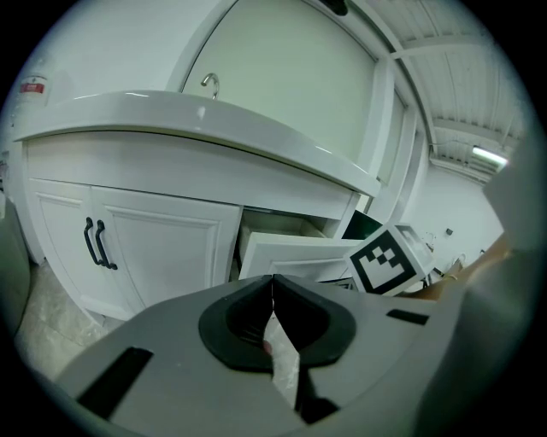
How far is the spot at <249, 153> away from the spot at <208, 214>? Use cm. 12.4
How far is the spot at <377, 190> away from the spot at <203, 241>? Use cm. 45.0
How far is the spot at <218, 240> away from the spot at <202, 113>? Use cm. 20.7
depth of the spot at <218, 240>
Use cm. 23.5
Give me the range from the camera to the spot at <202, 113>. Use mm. 117
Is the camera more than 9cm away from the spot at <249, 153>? yes
